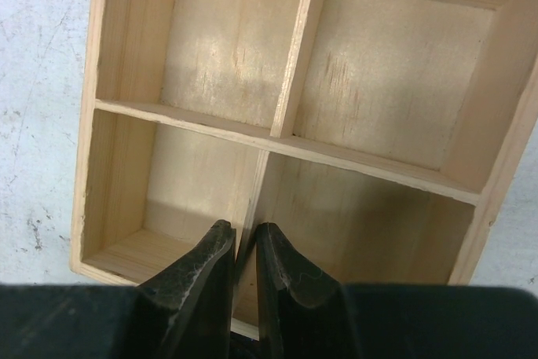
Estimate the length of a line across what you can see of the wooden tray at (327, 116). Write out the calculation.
Real size ≈ 16.2 cm
Edge pixels: (79, 140), (526, 140)
Size in the image = 526 - 79 = 447 px
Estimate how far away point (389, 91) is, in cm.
15.8
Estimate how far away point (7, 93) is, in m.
0.213
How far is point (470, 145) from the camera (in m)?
0.131
